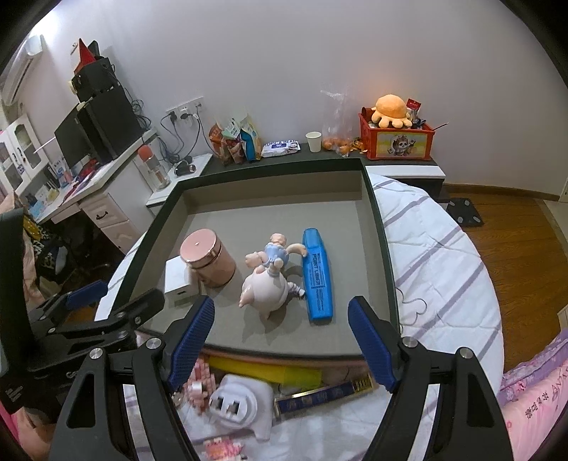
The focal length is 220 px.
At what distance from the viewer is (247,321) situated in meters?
0.21

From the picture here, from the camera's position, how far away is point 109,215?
84.6 centimetres

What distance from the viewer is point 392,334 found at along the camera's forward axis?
0.08 m

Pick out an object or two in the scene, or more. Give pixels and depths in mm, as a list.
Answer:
- yellow bar (266, 371): 160 mm
- blue marker (317, 280): 210 mm
- blue-gold pen case (323, 392): 142 mm
- jar (208, 257): 211 mm
- box (382, 248): 182 mm
- white round plug adapter (241, 403): 122 mm

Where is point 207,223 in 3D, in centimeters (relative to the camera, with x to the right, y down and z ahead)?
(-11.0, -3.0, 32.1)

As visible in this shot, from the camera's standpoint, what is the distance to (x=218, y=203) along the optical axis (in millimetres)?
335

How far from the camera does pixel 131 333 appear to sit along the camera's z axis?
0.302 feet

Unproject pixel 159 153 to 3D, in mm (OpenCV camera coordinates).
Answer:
(-731, -549, 1104)

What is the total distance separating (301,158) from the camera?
0.99 m

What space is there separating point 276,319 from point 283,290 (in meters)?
0.04

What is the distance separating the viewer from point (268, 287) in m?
0.18

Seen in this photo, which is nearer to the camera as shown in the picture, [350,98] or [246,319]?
[246,319]

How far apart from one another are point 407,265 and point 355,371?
12.7cm

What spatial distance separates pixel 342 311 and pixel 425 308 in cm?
8.7

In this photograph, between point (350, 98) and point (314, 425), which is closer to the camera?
point (314, 425)

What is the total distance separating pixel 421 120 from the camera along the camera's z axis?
0.75m

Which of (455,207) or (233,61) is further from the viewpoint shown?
(455,207)

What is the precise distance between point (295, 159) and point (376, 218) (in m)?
0.87
